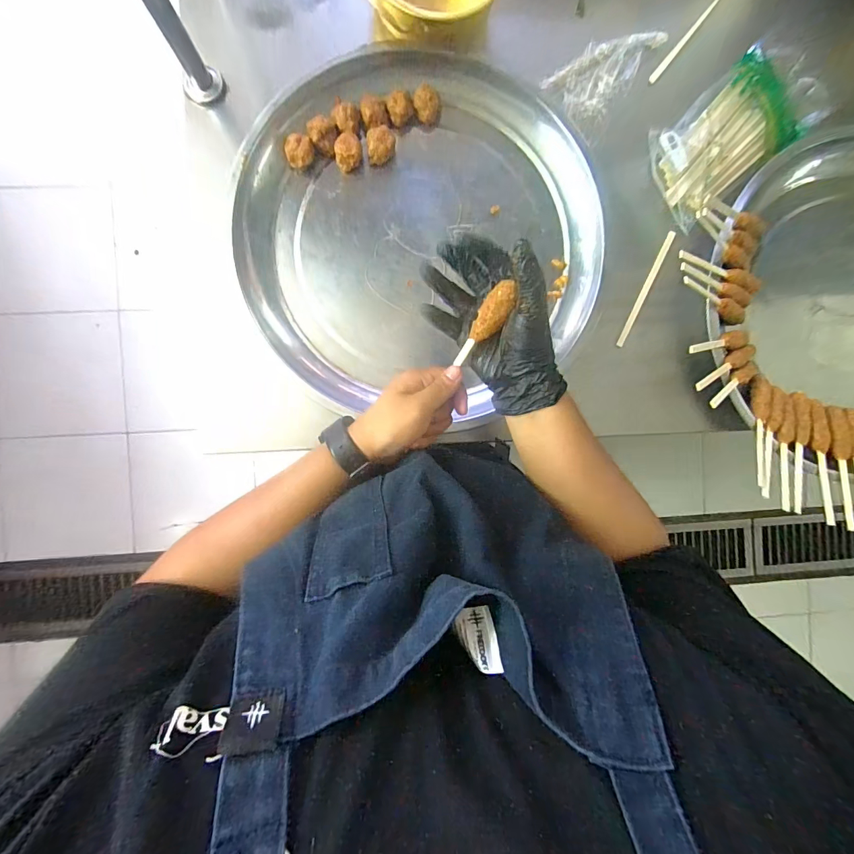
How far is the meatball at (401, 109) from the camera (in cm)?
52.0
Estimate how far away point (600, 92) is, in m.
0.546
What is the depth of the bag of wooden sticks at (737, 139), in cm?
55.2
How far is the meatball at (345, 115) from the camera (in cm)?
51.9
